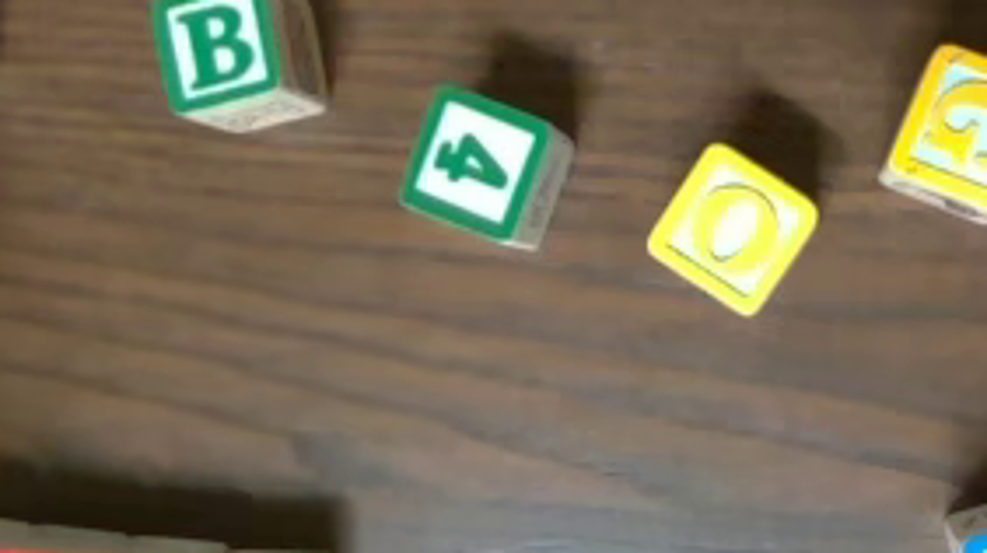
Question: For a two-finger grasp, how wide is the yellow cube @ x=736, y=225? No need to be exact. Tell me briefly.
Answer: That'd be about 0.03 m.

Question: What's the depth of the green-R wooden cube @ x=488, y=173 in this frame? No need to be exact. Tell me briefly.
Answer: 0.27 m.

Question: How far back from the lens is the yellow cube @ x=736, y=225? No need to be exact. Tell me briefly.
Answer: I'd say 0.26 m.

